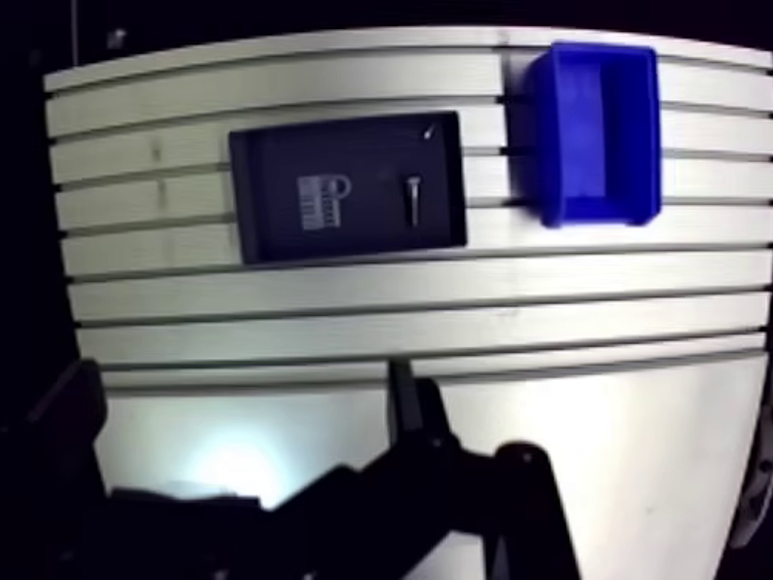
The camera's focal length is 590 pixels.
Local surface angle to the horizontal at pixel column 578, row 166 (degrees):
1 degree
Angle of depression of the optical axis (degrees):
78 degrees
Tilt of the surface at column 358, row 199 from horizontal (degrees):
2 degrees
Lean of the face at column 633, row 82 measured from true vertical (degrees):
6 degrees
